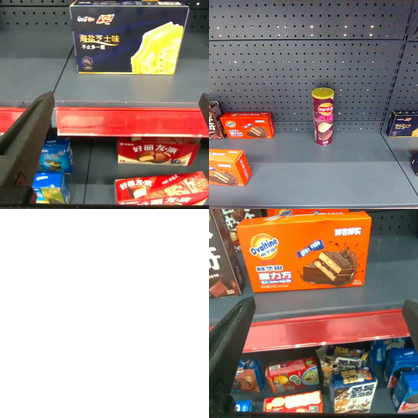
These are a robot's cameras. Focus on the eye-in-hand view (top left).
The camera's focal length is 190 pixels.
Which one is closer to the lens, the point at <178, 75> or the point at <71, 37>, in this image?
The point at <178, 75>
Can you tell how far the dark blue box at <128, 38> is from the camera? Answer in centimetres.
29.7 centimeters
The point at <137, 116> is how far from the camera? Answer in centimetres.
27.0 centimeters
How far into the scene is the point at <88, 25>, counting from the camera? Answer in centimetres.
28.7 centimeters
